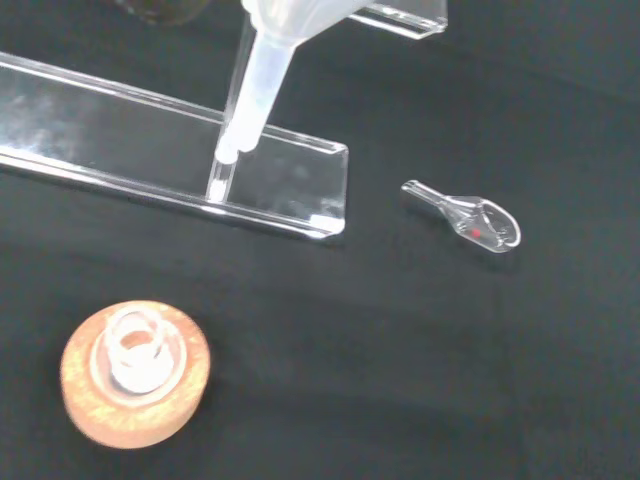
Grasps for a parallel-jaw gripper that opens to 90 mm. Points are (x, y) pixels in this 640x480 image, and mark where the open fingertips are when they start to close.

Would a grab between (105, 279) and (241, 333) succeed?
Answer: No

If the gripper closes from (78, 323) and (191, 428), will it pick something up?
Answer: Yes

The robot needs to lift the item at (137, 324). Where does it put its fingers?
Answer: [[52, 365], [216, 377]]

